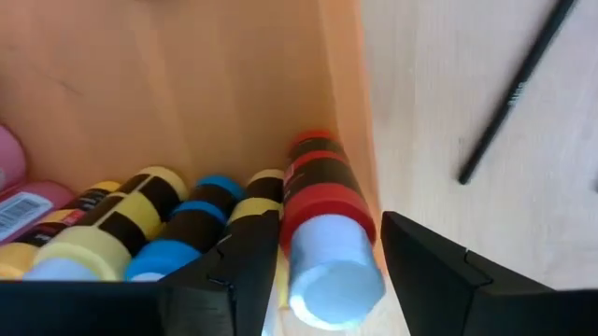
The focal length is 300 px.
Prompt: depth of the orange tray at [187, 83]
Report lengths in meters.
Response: Approx. 0.159 meters.

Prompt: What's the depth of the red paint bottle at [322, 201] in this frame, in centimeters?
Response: Approx. 9.5 centimeters.

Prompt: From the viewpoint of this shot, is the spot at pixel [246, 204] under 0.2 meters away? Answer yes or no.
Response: Yes.

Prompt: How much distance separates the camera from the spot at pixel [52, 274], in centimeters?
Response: Approx. 10.4 centimeters.

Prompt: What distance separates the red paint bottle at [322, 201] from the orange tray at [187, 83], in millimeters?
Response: Approx. 108 millimeters.

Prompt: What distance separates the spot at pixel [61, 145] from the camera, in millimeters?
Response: Approx. 178 millimeters.

